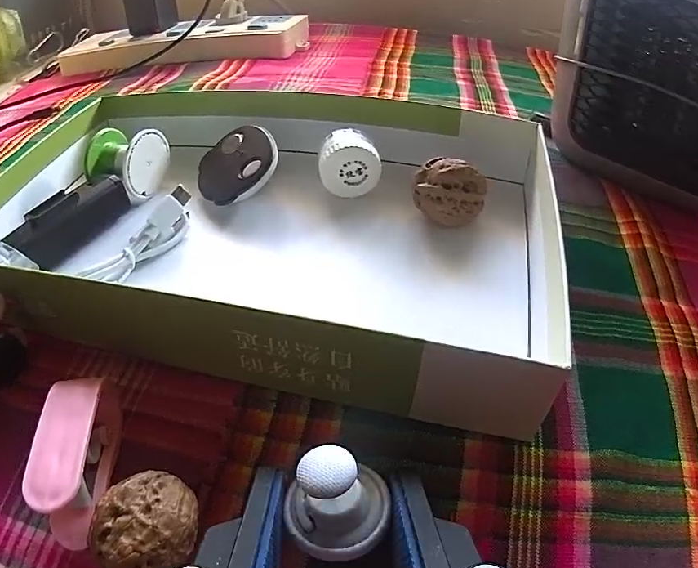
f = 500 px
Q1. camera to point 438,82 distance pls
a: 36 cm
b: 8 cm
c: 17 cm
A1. a

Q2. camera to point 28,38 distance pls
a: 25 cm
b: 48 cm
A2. b

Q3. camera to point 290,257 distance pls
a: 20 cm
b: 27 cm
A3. a

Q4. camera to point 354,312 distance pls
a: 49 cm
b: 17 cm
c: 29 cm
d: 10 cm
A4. b

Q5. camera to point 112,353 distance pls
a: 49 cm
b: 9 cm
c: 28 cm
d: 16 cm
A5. d

